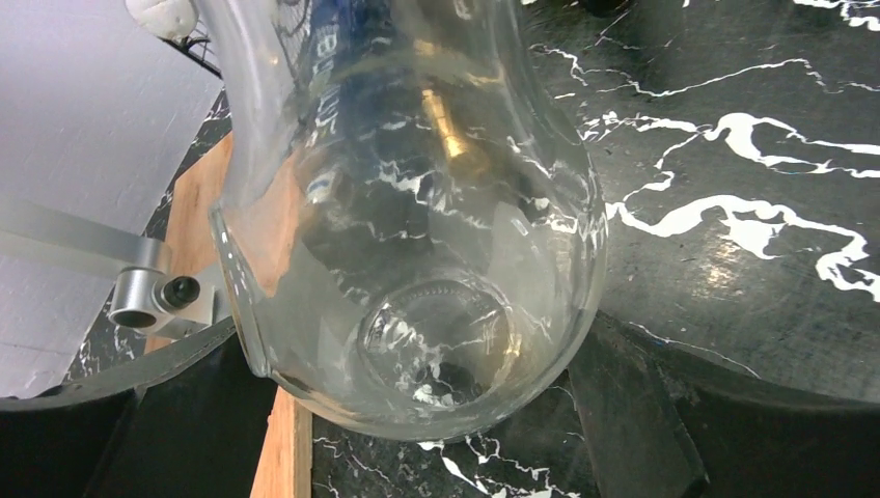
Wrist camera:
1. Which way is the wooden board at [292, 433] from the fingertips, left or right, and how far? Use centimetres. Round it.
8 cm to the left
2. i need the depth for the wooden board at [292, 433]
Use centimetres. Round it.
27 cm
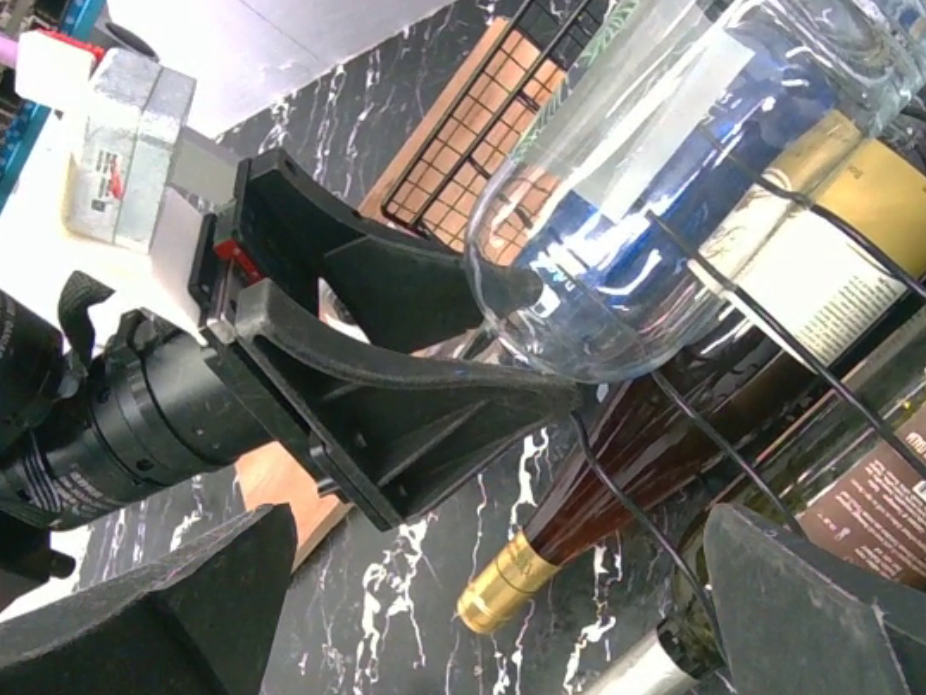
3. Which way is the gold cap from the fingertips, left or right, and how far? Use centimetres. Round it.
1 cm to the right
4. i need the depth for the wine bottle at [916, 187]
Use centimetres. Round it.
28 cm
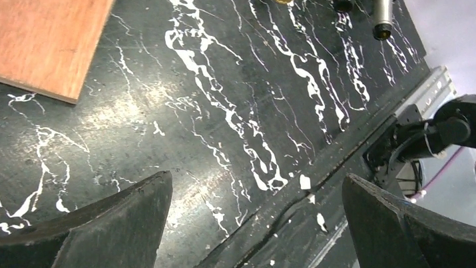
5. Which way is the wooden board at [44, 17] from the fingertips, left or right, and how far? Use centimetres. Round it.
17 cm to the left
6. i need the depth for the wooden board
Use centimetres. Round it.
23 cm
